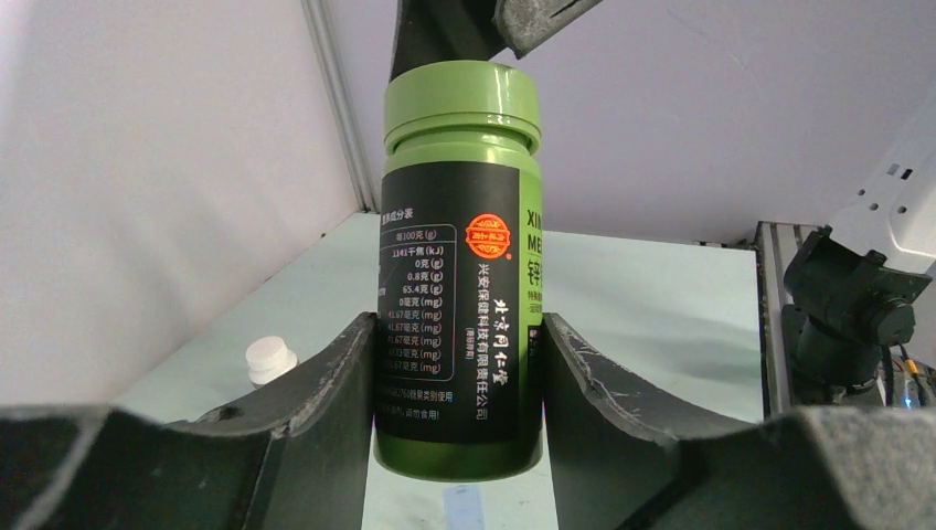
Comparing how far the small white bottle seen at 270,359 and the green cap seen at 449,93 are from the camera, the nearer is the green cap.
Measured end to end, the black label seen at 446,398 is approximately seven centimetres.
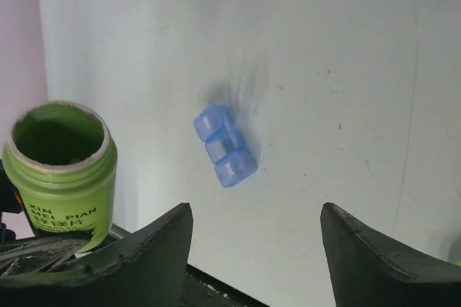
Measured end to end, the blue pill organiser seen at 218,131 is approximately nine centimetres.
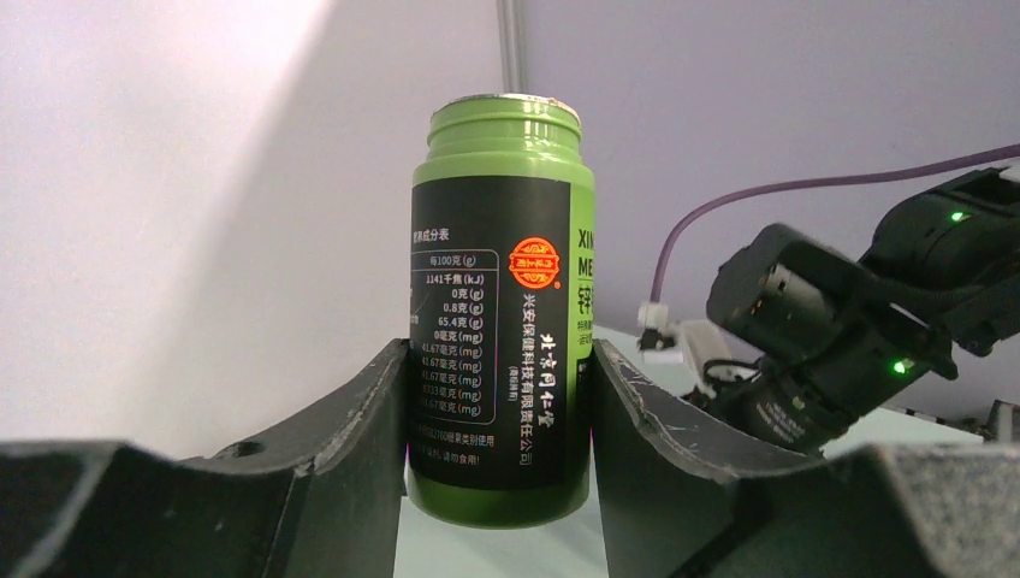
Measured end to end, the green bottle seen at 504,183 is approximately ten centimetres.
